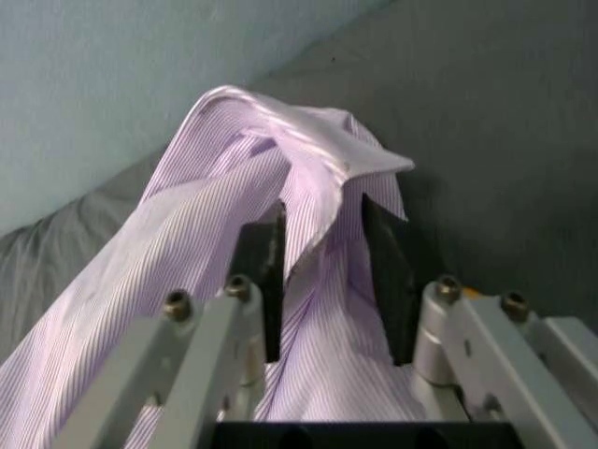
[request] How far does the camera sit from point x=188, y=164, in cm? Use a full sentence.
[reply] The distance between the lens and point x=188, y=164 is 22.7 cm.
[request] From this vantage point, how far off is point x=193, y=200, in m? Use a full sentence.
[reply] Point x=193, y=200 lies at roughly 0.196 m from the camera.
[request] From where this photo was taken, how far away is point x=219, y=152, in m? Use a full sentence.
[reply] From where the picture was taken, point x=219, y=152 is about 0.230 m away.
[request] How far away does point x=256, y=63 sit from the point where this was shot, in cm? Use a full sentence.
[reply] In camera coordinates, point x=256, y=63 has a depth of 34.9 cm.
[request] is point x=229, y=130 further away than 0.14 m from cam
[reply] Yes
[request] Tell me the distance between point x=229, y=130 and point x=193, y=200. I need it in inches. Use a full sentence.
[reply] Measured in 3D, the distance from point x=229, y=130 to point x=193, y=200 is 2.0 in.
